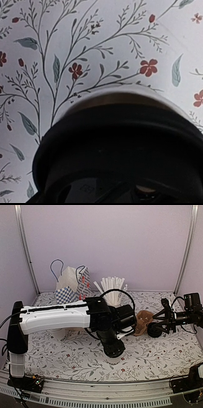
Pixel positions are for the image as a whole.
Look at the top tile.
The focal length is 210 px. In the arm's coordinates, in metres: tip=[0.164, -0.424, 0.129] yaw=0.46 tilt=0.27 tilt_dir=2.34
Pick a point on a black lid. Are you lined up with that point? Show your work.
Black lid: at (125, 172)
Going straight down, the gripper lands at: (123, 202)
Offset right in the image ≈ 0.003 m
Offset up in the image ≈ 0.033 m
Image right, in the arm's axes = (cos(yaw), sin(yaw)) = (cos(0.46), sin(0.46)) = (0.896, 0.444)
Image up, in the arm's axes = (-sin(yaw), cos(yaw)) = (-0.444, 0.896)
Move = offset right × image right + offset up × image up = 0.003 × (0.896, 0.444) + 0.033 × (-0.444, 0.896) = (-0.012, 0.031) m
Goal = tip + move = (0.164, -0.424) + (-0.012, 0.031) = (0.152, -0.393) m
Length of the move = √((-0.012)² + 0.031²) = 0.033 m
Lined up (within 0.02 m)? 0.033 ≥ 0.02, so no
